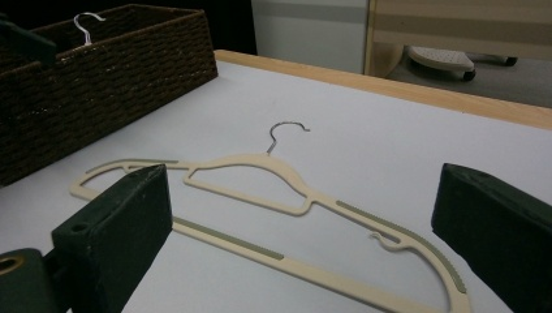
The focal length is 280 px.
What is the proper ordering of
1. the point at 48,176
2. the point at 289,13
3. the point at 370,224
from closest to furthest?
the point at 370,224
the point at 48,176
the point at 289,13

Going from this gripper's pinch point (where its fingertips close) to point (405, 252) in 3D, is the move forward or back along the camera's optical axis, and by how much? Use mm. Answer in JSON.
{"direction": "forward", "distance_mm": 118}

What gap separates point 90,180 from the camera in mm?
349

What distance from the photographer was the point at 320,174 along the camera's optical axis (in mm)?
313

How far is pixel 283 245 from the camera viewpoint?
0.815 ft

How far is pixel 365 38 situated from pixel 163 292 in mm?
1498

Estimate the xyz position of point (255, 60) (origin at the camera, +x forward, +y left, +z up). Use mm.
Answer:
(646, 45, 218)

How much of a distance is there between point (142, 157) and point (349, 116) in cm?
28.7

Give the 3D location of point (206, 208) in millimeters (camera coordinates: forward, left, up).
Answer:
(293, 72, -54)

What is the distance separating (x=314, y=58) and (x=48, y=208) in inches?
59.77

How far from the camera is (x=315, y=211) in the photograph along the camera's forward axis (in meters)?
0.273

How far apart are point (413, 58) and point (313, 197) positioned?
1.843m

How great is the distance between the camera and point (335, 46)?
1522 millimetres

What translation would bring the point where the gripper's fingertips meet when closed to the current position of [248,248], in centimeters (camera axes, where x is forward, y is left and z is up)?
(13.7, 3.3, -7.5)

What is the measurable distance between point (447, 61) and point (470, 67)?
0.123 m

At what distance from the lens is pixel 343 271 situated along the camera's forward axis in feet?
0.734

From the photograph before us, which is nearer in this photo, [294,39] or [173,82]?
[173,82]

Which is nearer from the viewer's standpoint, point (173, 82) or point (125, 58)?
point (125, 58)

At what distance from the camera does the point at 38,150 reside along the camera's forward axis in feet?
1.202

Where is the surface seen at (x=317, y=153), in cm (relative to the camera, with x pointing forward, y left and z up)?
(34.2, -5.0, 0.3)

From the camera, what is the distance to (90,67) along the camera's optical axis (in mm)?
382

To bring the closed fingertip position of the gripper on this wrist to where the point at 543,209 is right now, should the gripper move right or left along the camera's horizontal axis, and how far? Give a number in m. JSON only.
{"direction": "right", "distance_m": 0.053}

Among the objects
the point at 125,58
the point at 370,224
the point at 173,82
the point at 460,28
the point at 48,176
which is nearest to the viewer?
the point at 370,224

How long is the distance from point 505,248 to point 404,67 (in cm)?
206.3

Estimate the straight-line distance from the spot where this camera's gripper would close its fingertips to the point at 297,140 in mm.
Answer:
258

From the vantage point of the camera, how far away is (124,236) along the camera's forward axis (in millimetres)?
66

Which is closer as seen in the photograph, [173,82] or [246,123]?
[246,123]
